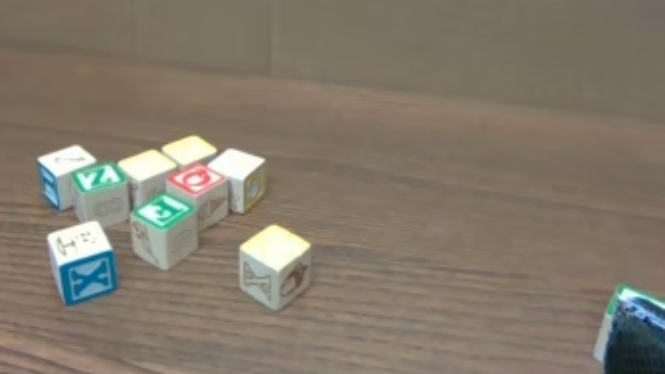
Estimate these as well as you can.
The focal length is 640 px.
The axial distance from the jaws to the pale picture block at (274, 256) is 21 centimetres.
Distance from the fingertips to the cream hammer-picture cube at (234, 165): 35 centimetres.
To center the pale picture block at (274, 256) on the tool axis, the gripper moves 1 centimetre to the left and 15 centimetres down.
